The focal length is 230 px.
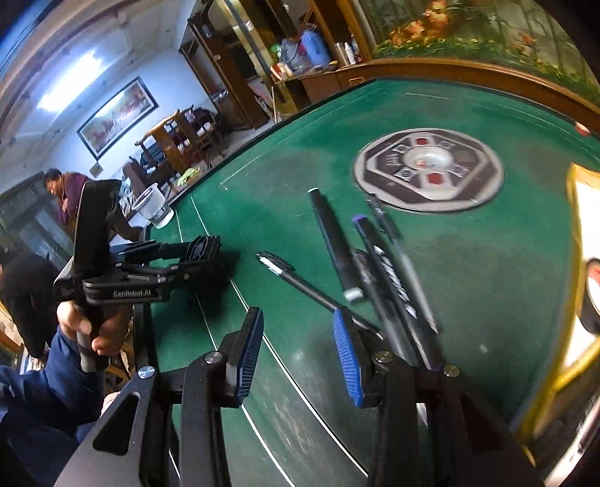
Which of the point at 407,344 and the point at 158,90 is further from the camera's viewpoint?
the point at 158,90

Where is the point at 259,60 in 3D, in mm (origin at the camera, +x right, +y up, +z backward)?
(-396, 1940, -1712)

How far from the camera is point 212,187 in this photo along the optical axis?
430mm

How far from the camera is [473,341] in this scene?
10.9 cm

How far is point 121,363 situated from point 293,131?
0.53 meters

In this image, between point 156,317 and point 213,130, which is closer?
point 156,317

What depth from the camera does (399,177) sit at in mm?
230

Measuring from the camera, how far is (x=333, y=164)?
29.8cm

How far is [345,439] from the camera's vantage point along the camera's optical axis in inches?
4.10

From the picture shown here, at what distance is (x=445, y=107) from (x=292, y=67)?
5.676 feet

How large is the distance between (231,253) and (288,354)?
0.14m

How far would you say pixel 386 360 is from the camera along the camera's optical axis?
75mm

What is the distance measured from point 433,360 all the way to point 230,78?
13.433 feet

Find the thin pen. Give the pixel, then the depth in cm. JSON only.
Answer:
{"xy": [300, 281], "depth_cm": 19.3}

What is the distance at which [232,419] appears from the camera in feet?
0.45

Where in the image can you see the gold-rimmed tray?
(578, 367)

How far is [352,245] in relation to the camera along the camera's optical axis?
0.20m

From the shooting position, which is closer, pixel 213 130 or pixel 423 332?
pixel 423 332

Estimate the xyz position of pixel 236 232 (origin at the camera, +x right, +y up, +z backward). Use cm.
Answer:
(-7.9, 2.5, -28.5)
